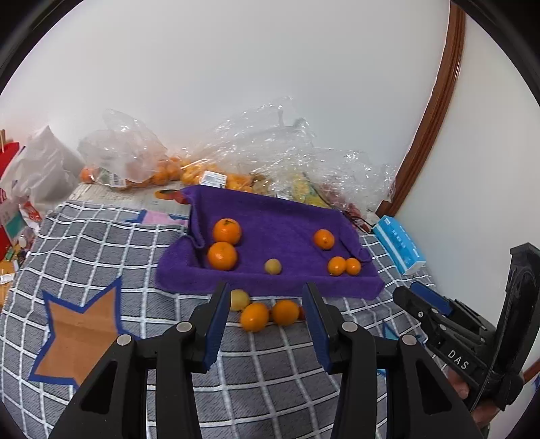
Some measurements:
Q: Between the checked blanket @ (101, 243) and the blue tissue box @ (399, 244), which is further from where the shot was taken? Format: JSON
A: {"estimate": "blue tissue box"}
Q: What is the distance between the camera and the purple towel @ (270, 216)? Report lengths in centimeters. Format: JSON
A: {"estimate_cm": 42.7}
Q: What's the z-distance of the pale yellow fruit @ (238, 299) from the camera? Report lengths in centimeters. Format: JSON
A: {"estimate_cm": 23.8}
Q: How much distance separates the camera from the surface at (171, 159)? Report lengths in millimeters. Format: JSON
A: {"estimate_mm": 429}
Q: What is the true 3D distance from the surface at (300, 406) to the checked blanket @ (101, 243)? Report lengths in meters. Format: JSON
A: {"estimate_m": 0.336}
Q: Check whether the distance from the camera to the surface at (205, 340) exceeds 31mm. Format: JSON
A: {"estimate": true}
